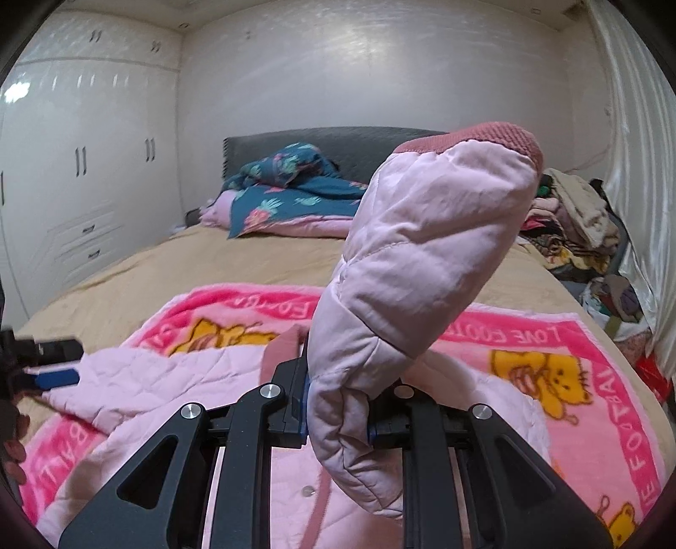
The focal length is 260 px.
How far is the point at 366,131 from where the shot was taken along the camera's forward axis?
1.70 metres

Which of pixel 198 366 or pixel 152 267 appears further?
pixel 152 267

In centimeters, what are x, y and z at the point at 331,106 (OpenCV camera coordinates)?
(-4.3, -136.4, 174.5)

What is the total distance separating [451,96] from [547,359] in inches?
79.62

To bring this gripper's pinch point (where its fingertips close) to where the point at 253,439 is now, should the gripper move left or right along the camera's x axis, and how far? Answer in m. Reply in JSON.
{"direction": "left", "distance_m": 0.022}

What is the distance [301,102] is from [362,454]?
2.28 m

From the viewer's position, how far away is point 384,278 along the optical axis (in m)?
0.07

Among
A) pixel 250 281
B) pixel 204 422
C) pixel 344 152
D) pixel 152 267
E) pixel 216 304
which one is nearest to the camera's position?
pixel 204 422

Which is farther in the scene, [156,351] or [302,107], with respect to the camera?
[302,107]

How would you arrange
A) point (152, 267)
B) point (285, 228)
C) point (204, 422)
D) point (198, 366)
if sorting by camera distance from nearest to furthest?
1. point (204, 422)
2. point (198, 366)
3. point (152, 267)
4. point (285, 228)

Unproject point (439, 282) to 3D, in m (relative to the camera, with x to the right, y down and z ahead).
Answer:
(0.024, 0.001, 0.058)

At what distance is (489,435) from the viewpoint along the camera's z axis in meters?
0.05

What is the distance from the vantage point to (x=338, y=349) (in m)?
0.07

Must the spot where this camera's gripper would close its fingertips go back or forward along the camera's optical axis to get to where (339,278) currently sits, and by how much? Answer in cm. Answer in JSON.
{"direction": "back", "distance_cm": 5.1}

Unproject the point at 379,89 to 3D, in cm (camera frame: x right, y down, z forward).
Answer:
(33.4, -146.9, 162.0)

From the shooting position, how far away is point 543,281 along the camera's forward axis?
679 mm

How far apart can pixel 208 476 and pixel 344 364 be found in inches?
2.09

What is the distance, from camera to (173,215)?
7.479 feet

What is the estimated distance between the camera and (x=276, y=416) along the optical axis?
0.07 m

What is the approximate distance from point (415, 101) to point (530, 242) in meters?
1.34

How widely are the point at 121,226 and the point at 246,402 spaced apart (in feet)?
8.07

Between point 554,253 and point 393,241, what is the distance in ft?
5.15

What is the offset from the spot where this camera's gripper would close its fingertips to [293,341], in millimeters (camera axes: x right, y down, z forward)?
(-67, 63, 263)

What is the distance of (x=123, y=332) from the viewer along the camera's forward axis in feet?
1.51

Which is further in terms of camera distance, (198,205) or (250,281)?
(198,205)

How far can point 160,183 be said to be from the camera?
6.603 feet

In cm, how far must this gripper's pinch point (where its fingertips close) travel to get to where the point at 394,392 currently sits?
5.6
